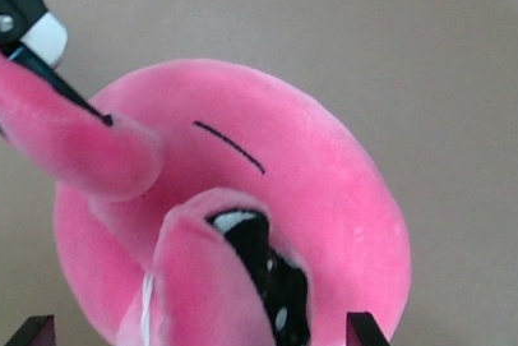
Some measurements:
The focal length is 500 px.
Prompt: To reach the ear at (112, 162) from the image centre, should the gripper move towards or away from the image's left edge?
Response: towards

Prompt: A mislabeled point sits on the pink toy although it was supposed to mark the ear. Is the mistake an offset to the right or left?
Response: right

